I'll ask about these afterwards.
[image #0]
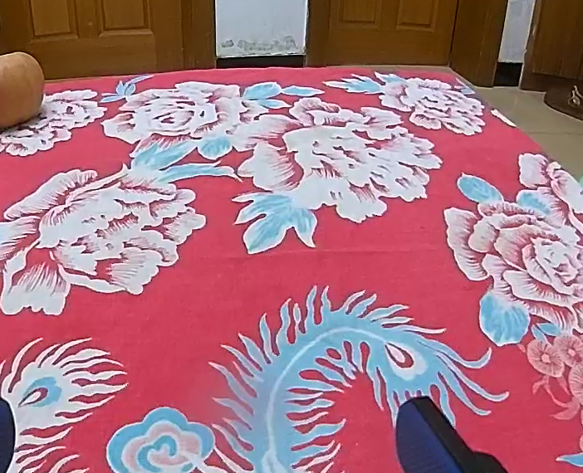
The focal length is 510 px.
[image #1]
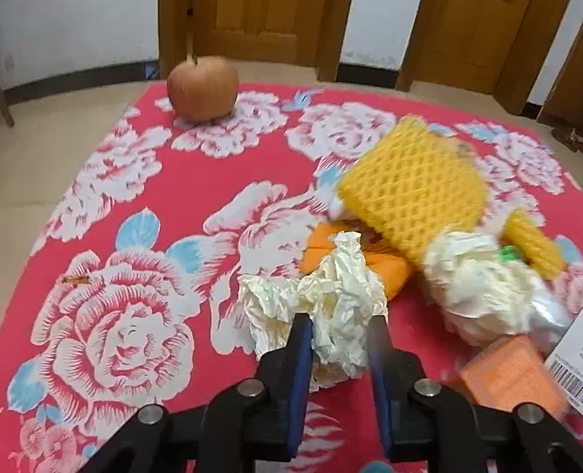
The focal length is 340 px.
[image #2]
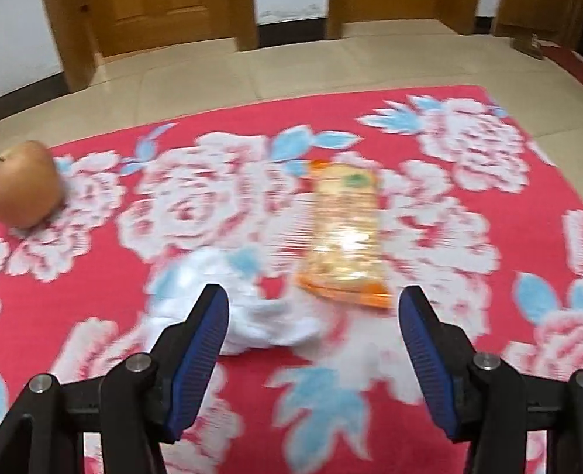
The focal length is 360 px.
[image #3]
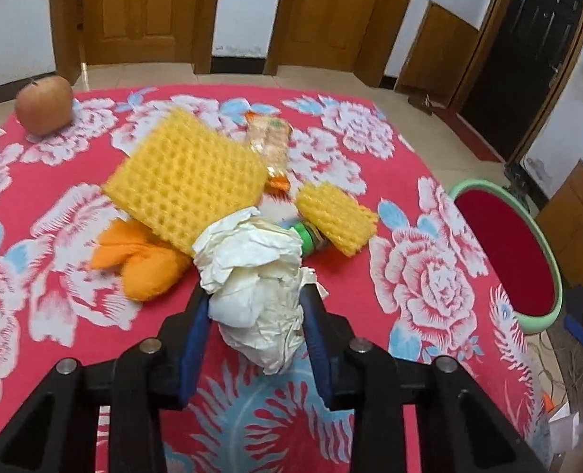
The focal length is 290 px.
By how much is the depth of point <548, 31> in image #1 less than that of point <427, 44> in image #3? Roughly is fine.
0.46 meters.

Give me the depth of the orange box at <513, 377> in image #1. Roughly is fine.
Around 0.11 meters.

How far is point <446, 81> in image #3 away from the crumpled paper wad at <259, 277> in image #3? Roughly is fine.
Around 2.91 meters.

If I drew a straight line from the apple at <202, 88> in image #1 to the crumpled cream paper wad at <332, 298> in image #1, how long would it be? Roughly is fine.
Around 0.24 meters.

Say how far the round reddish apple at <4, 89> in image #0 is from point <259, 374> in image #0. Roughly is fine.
Around 0.31 meters.

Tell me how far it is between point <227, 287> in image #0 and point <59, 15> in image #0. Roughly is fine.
Around 2.04 meters.

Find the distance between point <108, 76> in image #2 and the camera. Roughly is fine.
Around 1.53 meters.

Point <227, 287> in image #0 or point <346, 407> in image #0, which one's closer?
Point <346, 407> in image #0.

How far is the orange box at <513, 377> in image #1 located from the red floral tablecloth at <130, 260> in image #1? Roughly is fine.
Around 0.22 meters.

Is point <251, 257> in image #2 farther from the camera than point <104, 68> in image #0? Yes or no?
No.

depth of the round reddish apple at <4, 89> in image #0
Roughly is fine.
Around 0.34 meters.

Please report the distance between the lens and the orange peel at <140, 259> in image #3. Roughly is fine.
Around 0.15 meters.

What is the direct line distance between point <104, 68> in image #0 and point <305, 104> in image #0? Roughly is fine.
Around 1.83 meters.

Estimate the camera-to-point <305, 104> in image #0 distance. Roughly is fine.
Around 0.43 meters.

